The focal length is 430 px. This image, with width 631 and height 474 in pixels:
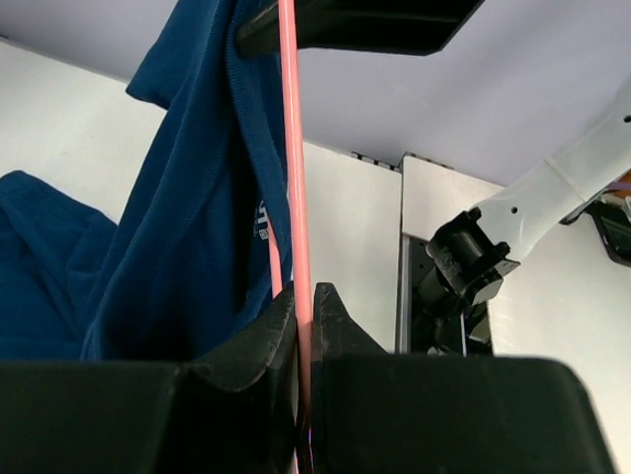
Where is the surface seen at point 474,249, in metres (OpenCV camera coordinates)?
(0.162, 0.013, 0.431)

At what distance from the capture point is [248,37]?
0.15 m

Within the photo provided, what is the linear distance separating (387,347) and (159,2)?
0.57m

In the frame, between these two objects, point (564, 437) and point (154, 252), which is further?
point (154, 252)

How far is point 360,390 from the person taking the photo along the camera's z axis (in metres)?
0.03

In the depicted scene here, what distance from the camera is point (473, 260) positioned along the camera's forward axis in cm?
43.2

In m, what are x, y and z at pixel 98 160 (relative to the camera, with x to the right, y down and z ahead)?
(-0.279, -0.098, 0.553)

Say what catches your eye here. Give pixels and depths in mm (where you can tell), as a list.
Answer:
- wire [289, 136]
- t-shirt [180, 235]: 184 mm

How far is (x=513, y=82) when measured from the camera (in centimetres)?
62.6

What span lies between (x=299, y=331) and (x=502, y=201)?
372mm

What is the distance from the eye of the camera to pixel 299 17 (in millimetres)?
141

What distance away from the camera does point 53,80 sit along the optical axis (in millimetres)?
623

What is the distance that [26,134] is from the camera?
548 millimetres

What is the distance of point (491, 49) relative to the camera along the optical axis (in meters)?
0.60

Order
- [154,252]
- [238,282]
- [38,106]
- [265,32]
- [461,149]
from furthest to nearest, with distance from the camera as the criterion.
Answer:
[461,149] → [38,106] → [238,282] → [154,252] → [265,32]

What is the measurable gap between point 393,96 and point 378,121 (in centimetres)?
5.1

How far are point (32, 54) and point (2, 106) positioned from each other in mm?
134

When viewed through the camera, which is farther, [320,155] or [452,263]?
[320,155]
